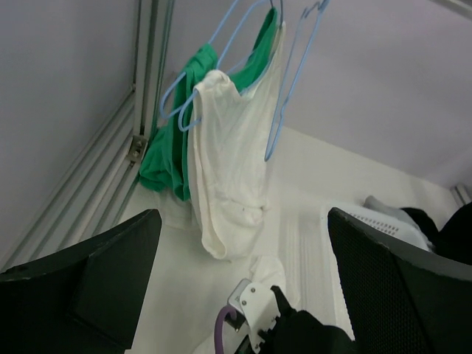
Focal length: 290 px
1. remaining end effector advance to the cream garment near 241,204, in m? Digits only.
0.257
